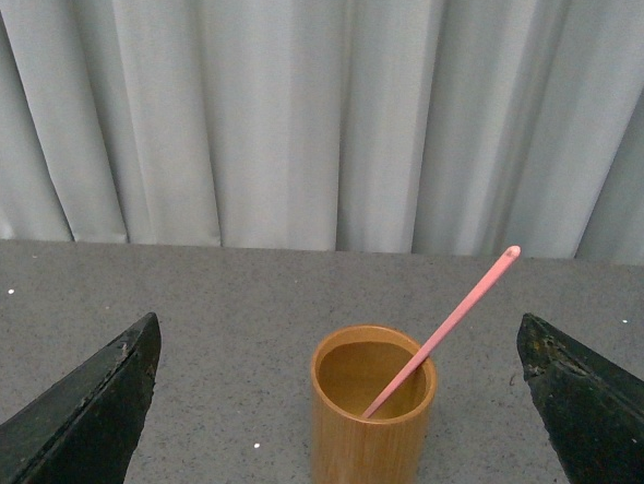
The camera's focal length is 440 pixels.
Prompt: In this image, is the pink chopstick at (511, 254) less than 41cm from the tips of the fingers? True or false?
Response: True.

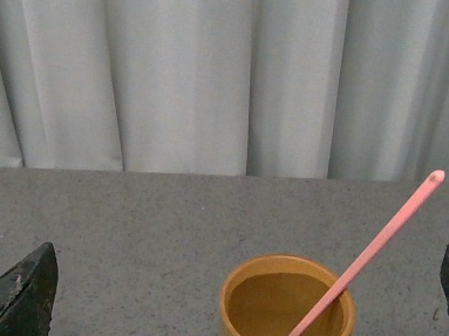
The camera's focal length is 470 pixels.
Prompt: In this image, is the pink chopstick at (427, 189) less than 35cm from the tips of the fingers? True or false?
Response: True.

